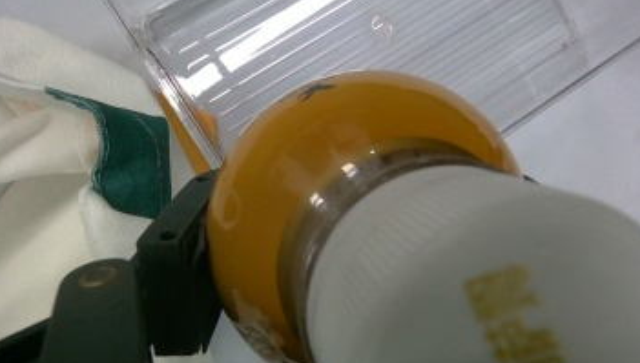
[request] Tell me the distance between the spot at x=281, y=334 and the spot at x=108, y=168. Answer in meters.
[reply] 0.082 meters
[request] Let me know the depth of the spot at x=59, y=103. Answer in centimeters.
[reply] 12.2 centimeters
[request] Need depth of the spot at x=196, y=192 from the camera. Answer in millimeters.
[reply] 103 millimeters
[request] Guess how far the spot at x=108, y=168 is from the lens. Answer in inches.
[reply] 5.0 inches
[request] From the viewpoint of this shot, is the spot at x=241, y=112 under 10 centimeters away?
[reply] no
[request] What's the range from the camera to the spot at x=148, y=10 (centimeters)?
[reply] 22.1 centimeters
